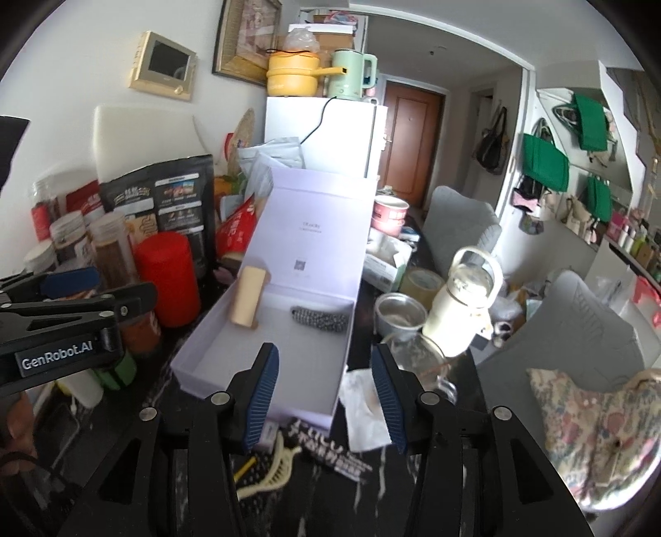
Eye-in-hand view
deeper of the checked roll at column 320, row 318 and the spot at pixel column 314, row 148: The spot at pixel column 314, row 148.
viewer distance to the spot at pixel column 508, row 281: 1807 mm.
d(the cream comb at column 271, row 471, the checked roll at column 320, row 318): 269 mm.
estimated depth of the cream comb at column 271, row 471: 217 mm.
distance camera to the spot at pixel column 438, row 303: 390 mm.
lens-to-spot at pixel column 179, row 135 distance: 519 mm.
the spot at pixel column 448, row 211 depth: 788 mm.
